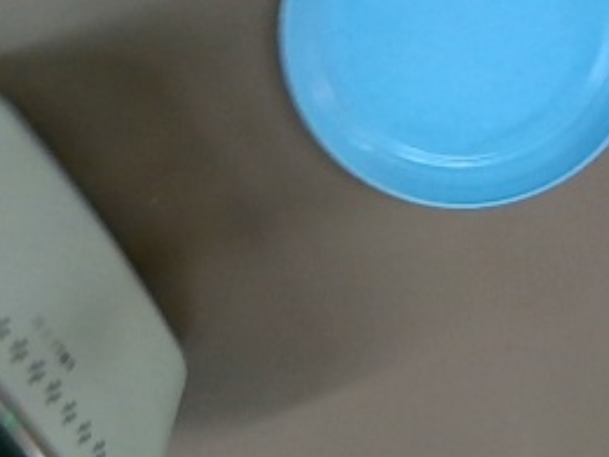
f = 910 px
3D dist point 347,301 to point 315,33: 7 in.
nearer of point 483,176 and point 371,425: Point 483,176.
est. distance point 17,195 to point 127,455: 6 in.
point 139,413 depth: 20 in.
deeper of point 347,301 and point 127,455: Point 347,301.
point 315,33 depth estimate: 19 in.
